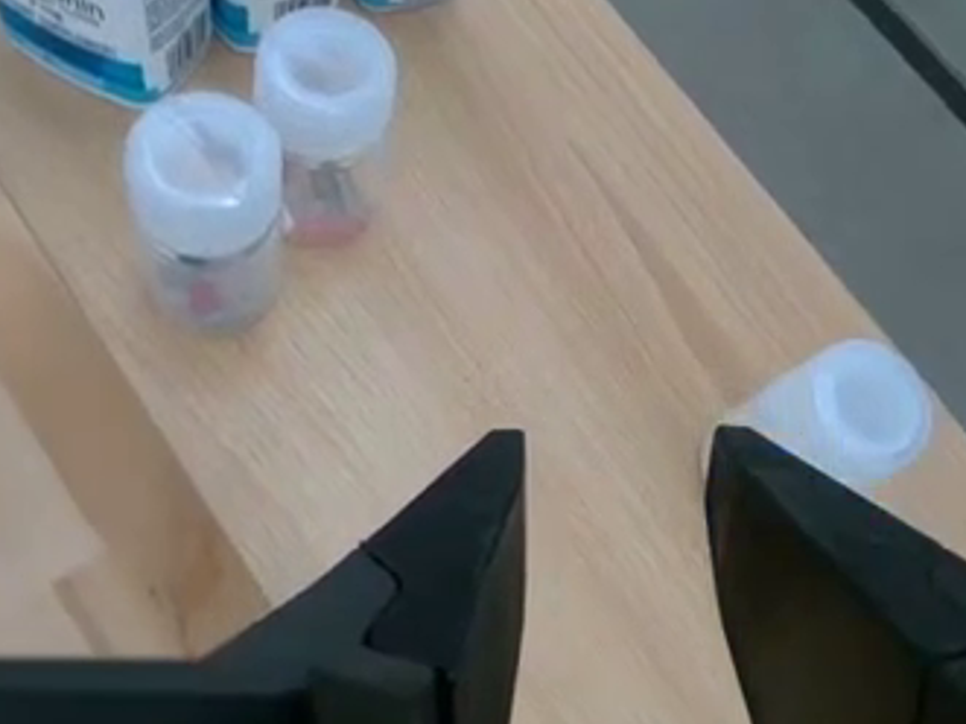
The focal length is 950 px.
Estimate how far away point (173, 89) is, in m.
0.266
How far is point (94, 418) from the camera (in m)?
0.369
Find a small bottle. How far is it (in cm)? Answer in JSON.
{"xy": [205, 141], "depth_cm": 20.5}
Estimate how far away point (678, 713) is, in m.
0.234
